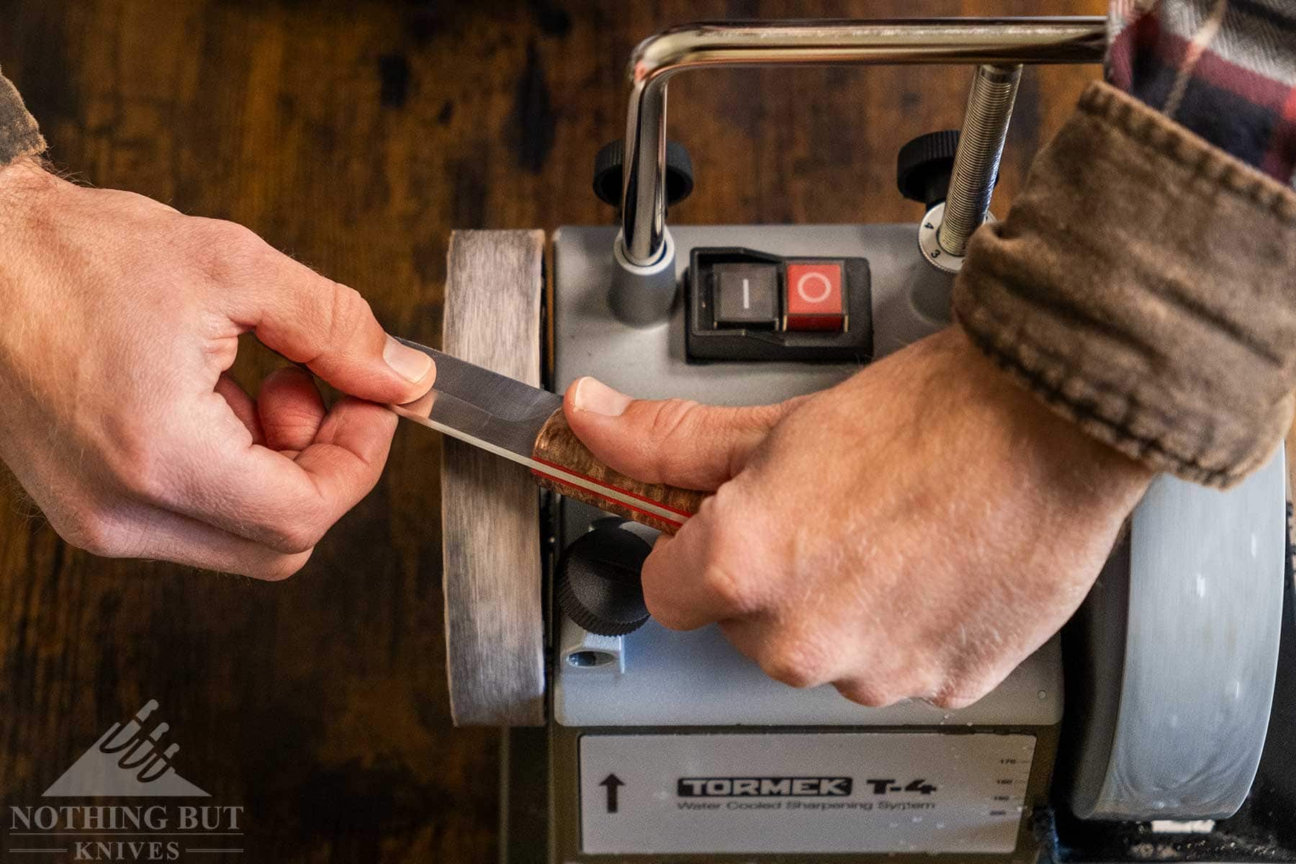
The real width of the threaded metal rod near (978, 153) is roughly 1.2 centimeters.
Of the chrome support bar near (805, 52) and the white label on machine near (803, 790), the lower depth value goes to the chrome support bar.
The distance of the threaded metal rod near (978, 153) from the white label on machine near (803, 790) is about 19.0 centimeters.
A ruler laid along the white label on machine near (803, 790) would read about 13.0 centimeters.
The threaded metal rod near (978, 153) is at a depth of 49.0 centimeters.
